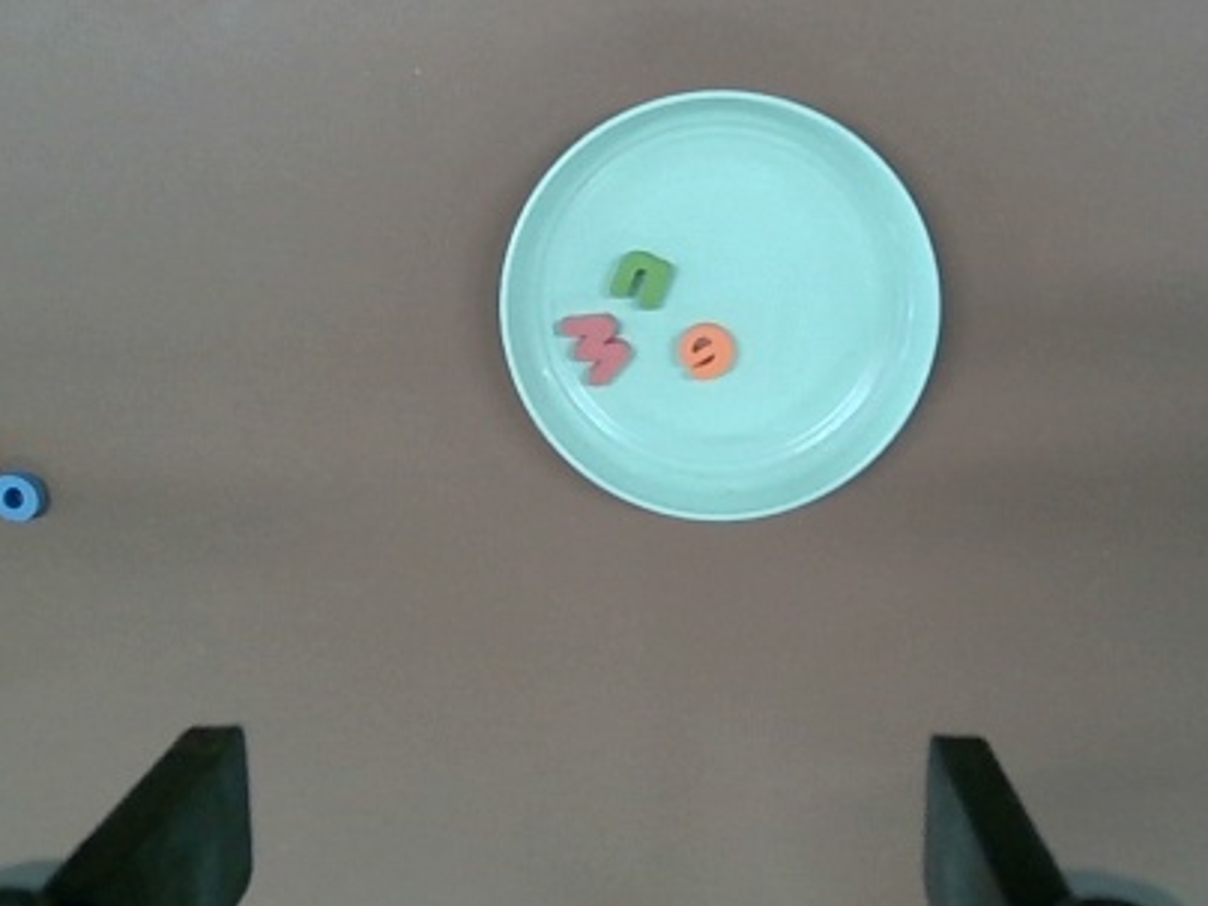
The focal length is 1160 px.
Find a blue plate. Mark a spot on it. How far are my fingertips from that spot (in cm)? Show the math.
Where the fingertips would meet: pixel (598, 761), depth: about 16.4 cm
Blue plate: pixel (796, 243), depth: about 53.3 cm
Ahead = object depth - fingertip depth = 53.3 - 16.4 = 36.9 cm
Right of the fingertips: about 6.7 cm
Down from the fingertips: about -10.4 cm
Straight-line distance = sqrt(ahead^2 + right^2 + down^2) = sqrt(36.9^2 + 6.7^2 + (-10.4)^2) = 38.9 cm
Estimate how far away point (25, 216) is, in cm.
55.5
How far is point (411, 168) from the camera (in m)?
0.540
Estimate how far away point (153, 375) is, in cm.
56.9
